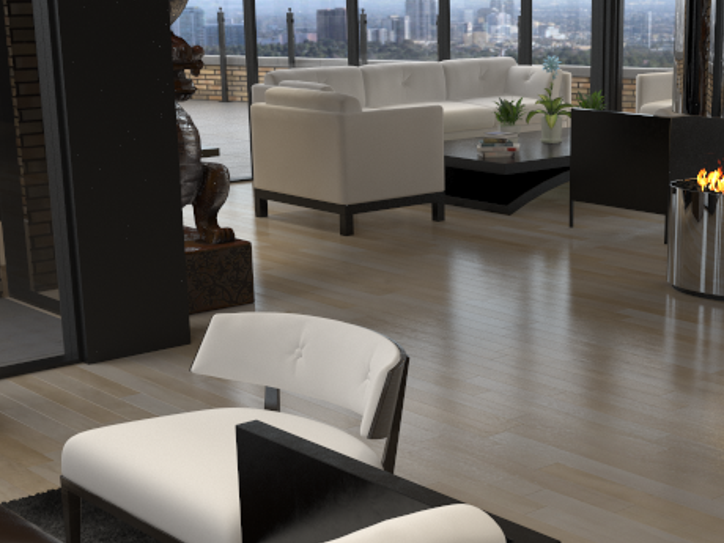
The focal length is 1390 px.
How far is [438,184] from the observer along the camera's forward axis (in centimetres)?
903

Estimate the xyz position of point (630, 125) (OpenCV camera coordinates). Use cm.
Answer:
(161, -87, 827)

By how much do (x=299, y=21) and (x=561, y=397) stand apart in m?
6.56

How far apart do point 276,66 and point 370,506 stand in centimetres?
905

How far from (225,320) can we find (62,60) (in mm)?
2189

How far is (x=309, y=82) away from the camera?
10433mm

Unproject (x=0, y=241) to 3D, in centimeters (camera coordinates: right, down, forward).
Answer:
(-142, -11, 569)

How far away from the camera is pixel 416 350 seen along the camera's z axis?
5.97 meters

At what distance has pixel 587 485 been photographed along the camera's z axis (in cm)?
431

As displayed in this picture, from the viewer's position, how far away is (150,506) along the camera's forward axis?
3.29m

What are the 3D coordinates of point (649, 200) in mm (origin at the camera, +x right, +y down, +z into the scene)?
(1716, -424, 8226)

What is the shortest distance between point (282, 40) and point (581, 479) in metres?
7.31

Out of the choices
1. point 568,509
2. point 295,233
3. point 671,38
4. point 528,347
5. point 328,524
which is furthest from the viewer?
point 671,38

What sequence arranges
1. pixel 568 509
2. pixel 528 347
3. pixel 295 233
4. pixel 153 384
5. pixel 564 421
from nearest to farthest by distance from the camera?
pixel 568 509
pixel 564 421
pixel 153 384
pixel 528 347
pixel 295 233

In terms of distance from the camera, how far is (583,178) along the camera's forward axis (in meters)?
8.64

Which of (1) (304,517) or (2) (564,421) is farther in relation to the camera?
(2) (564,421)

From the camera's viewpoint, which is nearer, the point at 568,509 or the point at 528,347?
the point at 568,509

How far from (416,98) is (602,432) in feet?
23.0

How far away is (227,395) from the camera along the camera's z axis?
539 cm

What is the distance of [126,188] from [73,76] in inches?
19.7

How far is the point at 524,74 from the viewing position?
11.9 m

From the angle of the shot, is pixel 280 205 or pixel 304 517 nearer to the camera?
pixel 304 517

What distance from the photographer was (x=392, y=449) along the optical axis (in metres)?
3.44
